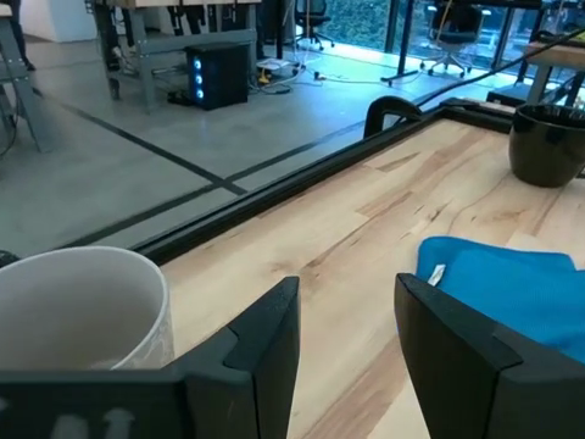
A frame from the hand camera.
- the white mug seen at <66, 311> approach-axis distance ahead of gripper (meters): 0.100
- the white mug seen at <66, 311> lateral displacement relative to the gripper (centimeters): left 15.3
